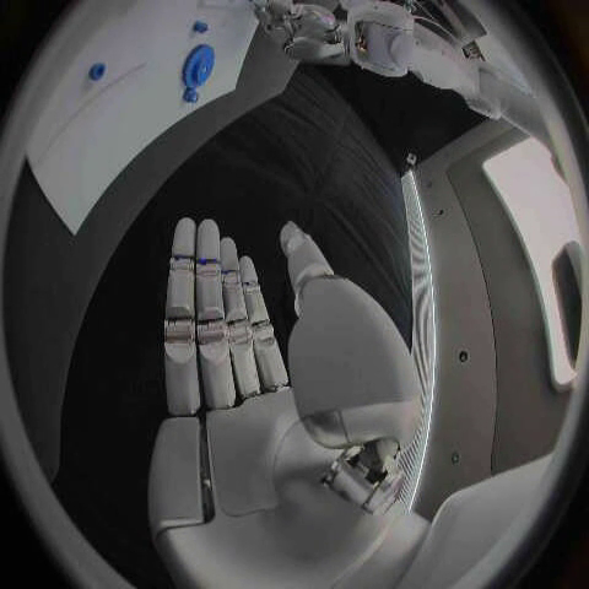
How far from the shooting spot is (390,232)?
1561 millimetres

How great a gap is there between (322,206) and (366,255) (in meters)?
0.478

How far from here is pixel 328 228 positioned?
3.341ft

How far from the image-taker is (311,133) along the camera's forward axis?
114.0cm

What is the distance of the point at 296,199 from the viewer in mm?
916

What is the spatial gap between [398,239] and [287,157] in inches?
58.33

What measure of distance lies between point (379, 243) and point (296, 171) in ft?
3.026

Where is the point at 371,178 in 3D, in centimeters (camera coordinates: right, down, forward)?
(93.3, -105.3, 157.2)

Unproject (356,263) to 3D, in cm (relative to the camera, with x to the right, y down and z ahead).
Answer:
(47.9, -17.5, 111.2)

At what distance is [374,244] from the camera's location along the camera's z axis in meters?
1.304

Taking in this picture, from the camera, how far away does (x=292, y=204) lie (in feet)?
2.943

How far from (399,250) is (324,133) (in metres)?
1.282

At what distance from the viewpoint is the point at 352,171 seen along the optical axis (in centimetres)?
136.8

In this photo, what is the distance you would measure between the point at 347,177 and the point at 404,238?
1.097 m

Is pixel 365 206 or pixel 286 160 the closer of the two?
pixel 286 160

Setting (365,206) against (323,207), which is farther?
(365,206)

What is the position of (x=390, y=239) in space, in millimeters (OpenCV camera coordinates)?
(1078, -459, 1524)

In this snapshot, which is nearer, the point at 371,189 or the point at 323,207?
the point at 323,207

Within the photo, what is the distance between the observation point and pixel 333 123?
139.9 centimetres

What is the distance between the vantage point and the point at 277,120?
0.964 m

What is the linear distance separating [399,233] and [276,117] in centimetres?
170.0
